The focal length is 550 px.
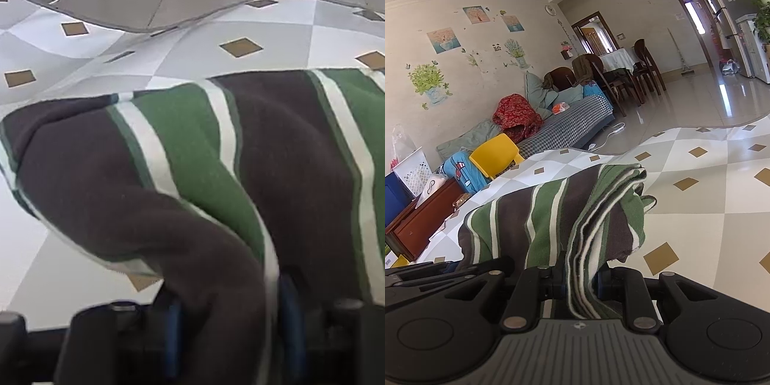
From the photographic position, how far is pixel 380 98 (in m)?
0.182

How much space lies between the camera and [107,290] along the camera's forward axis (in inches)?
14.49

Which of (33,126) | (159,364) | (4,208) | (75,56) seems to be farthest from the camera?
(75,56)

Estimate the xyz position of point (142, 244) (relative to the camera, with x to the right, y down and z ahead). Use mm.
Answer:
(-13, 13, 136)

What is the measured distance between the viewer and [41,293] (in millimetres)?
369

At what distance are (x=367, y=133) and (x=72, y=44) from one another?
0.793 metres

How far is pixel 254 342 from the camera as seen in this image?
12.3 centimetres

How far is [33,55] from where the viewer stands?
2.741 ft

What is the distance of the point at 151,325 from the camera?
0.102 metres

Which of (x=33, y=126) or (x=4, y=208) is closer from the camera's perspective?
(x=33, y=126)

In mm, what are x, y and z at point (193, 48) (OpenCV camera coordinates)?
(0, -183, 682)

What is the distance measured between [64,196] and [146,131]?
0.096 feet

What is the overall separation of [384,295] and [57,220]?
0.096 metres

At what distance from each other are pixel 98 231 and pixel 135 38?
2.689 ft

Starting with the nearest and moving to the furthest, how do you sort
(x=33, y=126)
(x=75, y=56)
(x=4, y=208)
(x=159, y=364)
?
(x=159, y=364) < (x=33, y=126) < (x=4, y=208) < (x=75, y=56)

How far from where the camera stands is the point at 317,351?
0.092 meters

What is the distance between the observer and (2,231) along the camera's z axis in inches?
16.63

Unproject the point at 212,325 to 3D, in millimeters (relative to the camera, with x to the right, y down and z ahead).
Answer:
(4, 30, 123)

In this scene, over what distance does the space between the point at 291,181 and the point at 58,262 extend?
0.268 m

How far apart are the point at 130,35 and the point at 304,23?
0.337 meters

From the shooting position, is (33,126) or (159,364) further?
(33,126)

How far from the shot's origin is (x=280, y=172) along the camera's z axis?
6.36 inches
